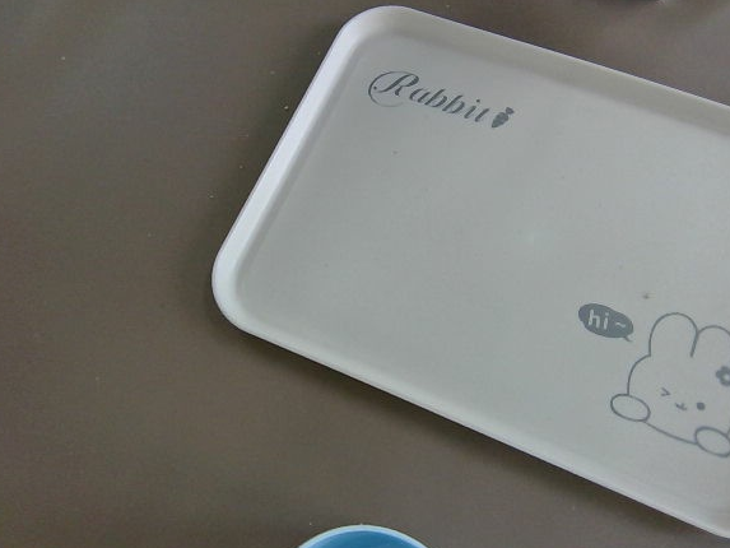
Is the surface at (530,453) in excess of 20 cm from the lens? True or false? true
How far does the surface at (545,22) lie from the point of view of this shot? Reply in plain English. It's about 36.9 cm away.
How far is the surface at (32,454) from where the picture was taken? Reply in plain English. 30.8 cm or so.
Range to the surface at (122,453)? Reply in plain English. Around 30.4 cm.
